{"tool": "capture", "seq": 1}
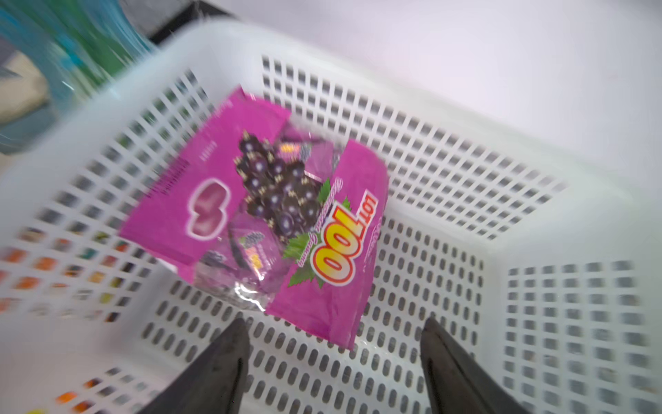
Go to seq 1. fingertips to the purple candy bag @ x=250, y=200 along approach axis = 8.0 cm
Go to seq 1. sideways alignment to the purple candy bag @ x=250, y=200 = 5.7 cm left
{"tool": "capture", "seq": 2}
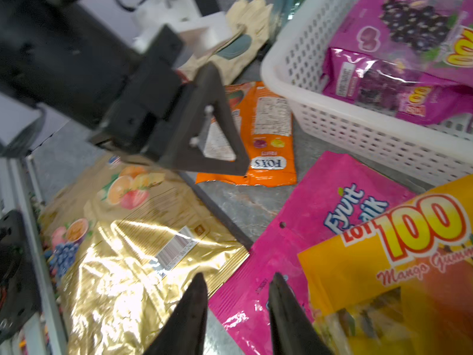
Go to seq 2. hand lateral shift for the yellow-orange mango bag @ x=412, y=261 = 10.6 cm right
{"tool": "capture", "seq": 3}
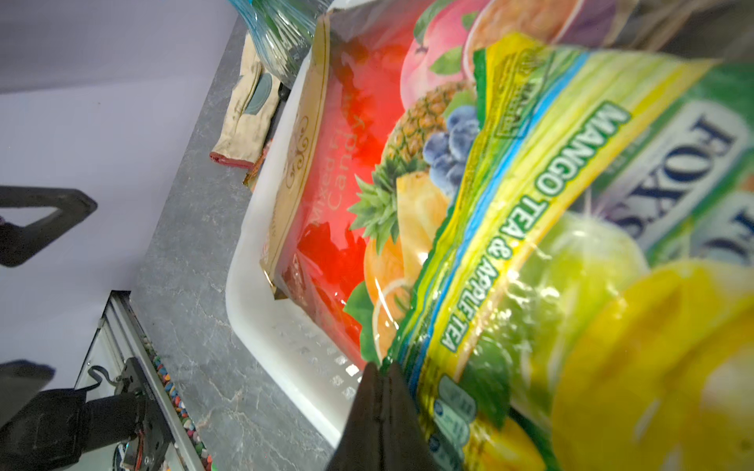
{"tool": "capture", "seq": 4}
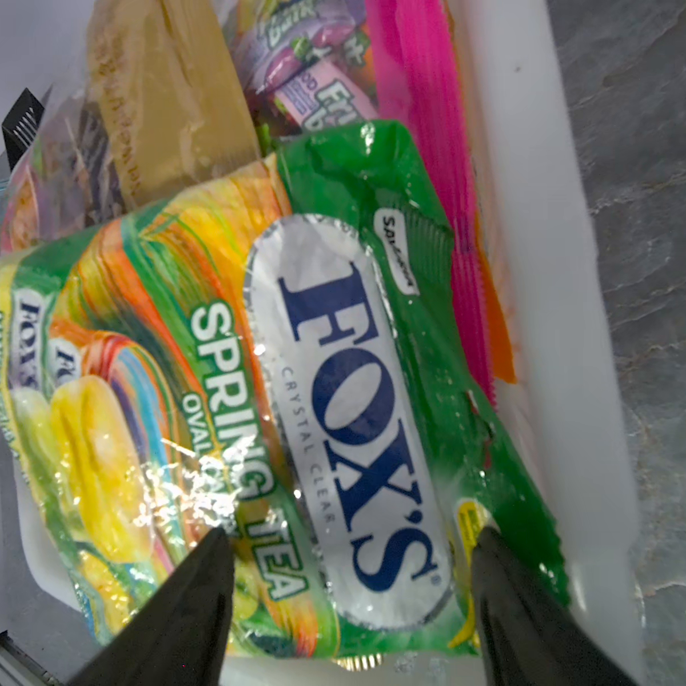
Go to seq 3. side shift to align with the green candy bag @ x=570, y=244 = 4.3 cm right
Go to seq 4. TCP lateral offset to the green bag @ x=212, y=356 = 3.4 cm left
